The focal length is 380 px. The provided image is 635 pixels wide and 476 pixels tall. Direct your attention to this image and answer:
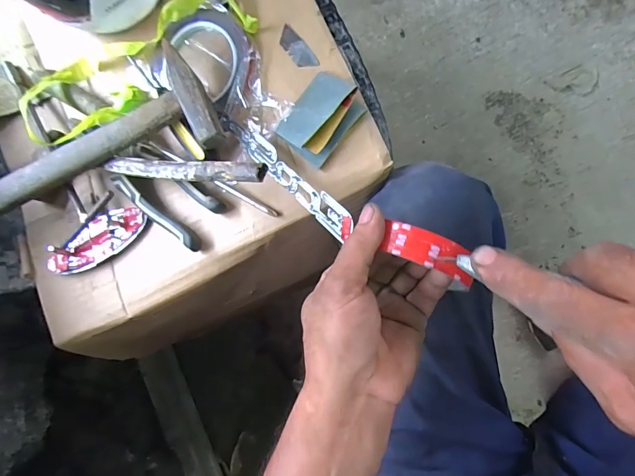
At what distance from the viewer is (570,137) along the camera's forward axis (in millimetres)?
756

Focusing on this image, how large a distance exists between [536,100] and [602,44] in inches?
6.68

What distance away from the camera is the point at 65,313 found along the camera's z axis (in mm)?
384

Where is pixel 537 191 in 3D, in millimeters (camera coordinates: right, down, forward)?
(442, -91, 750)

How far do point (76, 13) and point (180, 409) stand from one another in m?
0.674

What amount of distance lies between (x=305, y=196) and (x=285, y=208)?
38 mm

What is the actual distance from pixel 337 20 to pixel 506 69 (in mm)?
578

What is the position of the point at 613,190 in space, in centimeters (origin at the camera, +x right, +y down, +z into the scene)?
(57.6, -9.2, 72.2)

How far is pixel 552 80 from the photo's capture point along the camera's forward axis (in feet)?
2.552

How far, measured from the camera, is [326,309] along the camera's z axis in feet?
0.721

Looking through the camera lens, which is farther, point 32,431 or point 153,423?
point 153,423

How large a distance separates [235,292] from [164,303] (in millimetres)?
70

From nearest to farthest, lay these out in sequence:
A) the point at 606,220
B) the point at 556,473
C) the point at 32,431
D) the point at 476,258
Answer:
the point at 476,258
the point at 556,473
the point at 32,431
the point at 606,220

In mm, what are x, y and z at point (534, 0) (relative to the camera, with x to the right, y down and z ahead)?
(455, -495, 809)

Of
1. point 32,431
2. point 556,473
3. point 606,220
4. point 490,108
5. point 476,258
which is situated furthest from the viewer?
point 490,108

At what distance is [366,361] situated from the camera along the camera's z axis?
21.4cm

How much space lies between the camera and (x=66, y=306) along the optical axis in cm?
38.5

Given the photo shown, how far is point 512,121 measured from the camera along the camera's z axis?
0.780 metres

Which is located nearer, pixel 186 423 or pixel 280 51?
pixel 280 51

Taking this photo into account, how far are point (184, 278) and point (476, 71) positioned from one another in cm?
74.1

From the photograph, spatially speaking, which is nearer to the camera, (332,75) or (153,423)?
(332,75)

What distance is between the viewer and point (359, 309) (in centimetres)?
21.4

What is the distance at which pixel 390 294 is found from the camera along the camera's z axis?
26.2cm
